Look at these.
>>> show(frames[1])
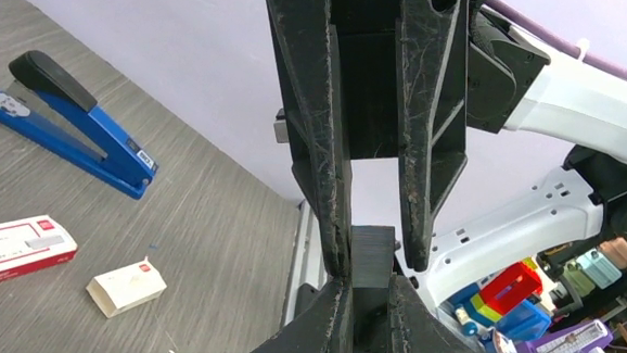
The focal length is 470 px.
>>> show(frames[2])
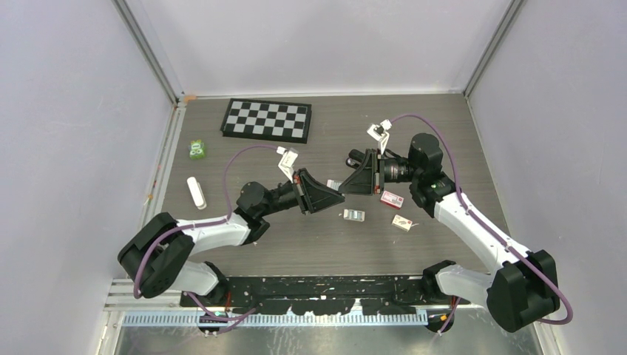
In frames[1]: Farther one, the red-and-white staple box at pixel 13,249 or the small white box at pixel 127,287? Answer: small white box
